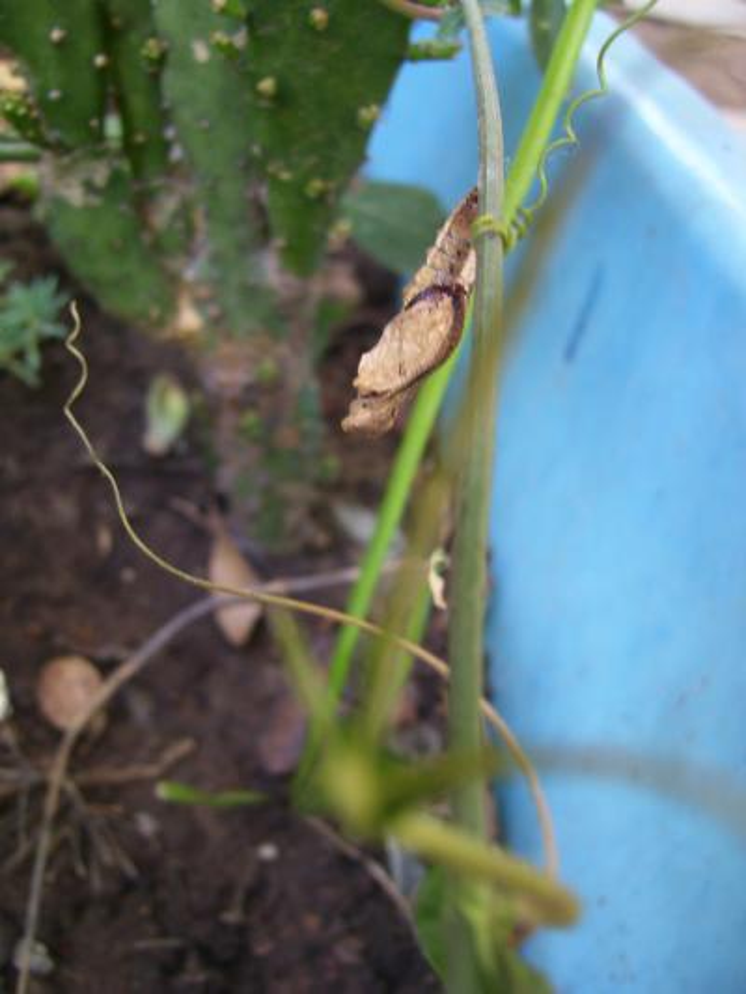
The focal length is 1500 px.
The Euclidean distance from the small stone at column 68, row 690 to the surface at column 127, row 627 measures two centimetres.
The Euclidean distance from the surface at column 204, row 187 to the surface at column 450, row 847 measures sixteen centimetres.
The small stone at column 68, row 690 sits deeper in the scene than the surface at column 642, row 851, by six centimetres.
